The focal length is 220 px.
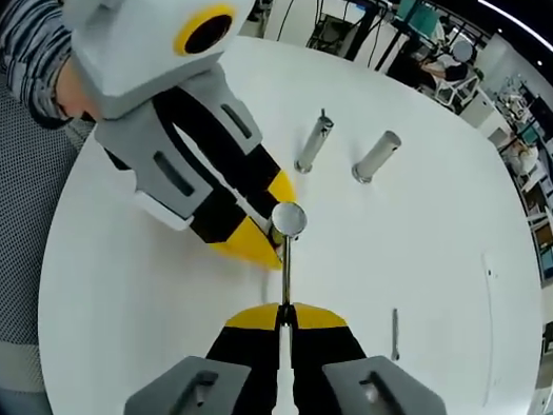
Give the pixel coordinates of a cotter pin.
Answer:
[287, 276]

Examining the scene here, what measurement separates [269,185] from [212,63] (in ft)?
0.267

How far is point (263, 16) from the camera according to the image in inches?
89.20

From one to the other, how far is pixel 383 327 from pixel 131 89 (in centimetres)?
23.8

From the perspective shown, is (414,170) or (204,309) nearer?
(204,309)

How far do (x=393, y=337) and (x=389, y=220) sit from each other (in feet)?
0.401

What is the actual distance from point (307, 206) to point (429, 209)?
18.1 centimetres

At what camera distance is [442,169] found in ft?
1.002

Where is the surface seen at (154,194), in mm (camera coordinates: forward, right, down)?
(90, -55, -6)

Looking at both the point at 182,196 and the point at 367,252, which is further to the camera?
the point at 367,252

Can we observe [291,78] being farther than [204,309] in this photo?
Yes

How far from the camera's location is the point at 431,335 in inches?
6.58

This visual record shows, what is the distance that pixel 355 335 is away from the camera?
6.16 inches

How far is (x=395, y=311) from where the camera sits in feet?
0.568

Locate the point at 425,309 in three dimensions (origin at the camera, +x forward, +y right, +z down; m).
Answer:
(0.180, 0.158, 0.108)

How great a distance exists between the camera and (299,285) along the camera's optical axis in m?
0.167

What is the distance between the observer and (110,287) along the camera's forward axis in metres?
0.128

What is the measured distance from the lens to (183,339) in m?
0.128
